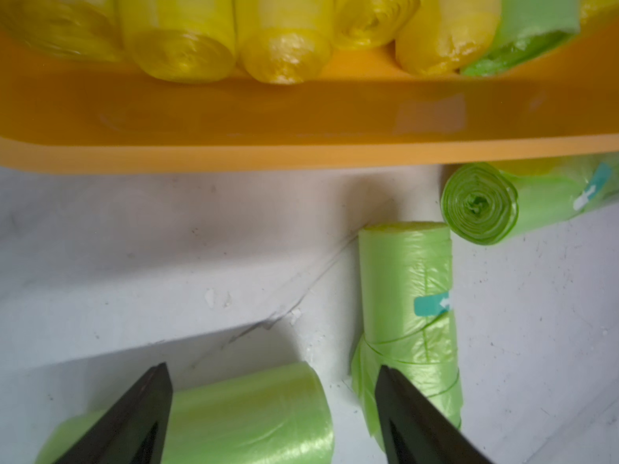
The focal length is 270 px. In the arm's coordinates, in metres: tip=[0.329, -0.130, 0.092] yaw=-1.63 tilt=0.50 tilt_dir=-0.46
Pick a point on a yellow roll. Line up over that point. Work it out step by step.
Yellow roll: at (283, 28)
Going straight down, the gripper lands at: (261, 317)
Gap right in the picture ≈ 0.003 m
Gap up in the picture ≈ 0.130 m
Picture right, in the arm's axes = (cos(yaw), sin(yaw)) = (cos(-1.63), sin(-1.63)) = (-0.059, -0.998)
Picture up, in the arm's axes = (-sin(yaw), cos(yaw)) = (0.998, -0.059)
Move = gap right × picture right + gap up × picture up = 0.003 × (-0.059, -0.998) + 0.130 × (0.998, -0.059) = (0.130, -0.011) m
Goal = tip + move = (0.329, -0.130) + (0.130, -0.011) = (0.459, -0.141) m
Distance to move = √(0.130² + (-0.011)²) = 0.130 m
Lined up before the move (within 0.02 m)? 0.130 ≥ 0.02, so no
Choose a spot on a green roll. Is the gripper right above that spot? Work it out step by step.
Green roll: at (406, 250)
Going straight down, the gripper lands at: (261, 317)
Gap right in the picture ≈ 0.072 m
Gap up in the picture ≈ 0.040 m
Picture right, in the arm's axes = (cos(yaw), sin(yaw)) = (cos(-1.63), sin(-1.63)) = (-0.059, -0.998)
Picture up, in the arm's axes = (-sin(yaw), cos(yaw)) = (0.998, -0.059)
Move = gap right × picture right + gap up × picture up = 0.072 × (-0.059, -0.998) + 0.040 × (0.998, -0.059) = (0.036, -0.074) m
Goal = tip + move = (0.329, -0.130) + (0.036, -0.074) = (0.365, -0.204) m
Distance to move = √(0.036² + (-0.074)²) = 0.082 m
Lined up (within 0.02 m)? 0.082 ≥ 0.02, so no
